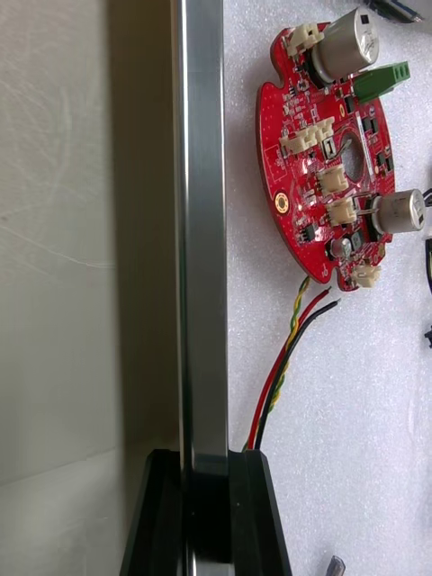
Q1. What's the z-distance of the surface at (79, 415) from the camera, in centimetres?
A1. 10.1 cm.

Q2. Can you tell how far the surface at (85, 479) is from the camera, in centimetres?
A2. 10.3 cm.

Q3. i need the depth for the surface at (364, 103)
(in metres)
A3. 0.137 m.

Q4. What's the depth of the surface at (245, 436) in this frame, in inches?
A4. 5.2 in.

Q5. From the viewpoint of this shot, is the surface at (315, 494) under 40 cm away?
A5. Yes.

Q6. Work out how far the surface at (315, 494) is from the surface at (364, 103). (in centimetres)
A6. 16.6 cm.

